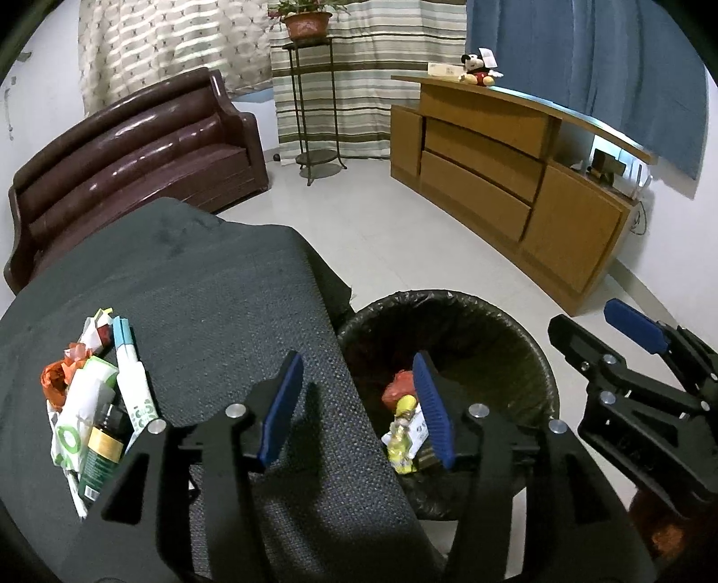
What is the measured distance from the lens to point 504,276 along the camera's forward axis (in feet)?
3.240

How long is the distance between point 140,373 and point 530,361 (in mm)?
345

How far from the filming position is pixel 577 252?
0.695 meters

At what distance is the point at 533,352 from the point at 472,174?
0.990 meters

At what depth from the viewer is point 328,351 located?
146mm

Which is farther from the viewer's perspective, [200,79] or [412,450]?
[200,79]

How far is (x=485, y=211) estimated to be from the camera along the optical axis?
3.444 feet

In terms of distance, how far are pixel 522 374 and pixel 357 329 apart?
0.188 meters

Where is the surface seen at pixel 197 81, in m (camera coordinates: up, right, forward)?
(1.447, -1.124, 1.253)

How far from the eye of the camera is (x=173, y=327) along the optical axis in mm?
162

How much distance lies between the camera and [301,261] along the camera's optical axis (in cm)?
20.3

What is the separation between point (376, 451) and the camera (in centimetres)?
10.8

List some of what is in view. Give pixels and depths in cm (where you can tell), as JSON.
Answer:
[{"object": "cloth-covered table", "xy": [189, 287], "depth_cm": 18.9}, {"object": "sofa", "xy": [135, 148]}, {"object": "plant stand", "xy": [317, 157], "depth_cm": 164.7}, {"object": "cabinet", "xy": [507, 180], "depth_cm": 87.2}]

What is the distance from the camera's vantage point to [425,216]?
4.264 feet

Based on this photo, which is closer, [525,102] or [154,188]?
[525,102]

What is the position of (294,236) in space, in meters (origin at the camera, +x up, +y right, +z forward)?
(0.045, -0.056, 0.228)

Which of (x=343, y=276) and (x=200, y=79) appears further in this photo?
(x=200, y=79)

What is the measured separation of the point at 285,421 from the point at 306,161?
1.758 metres
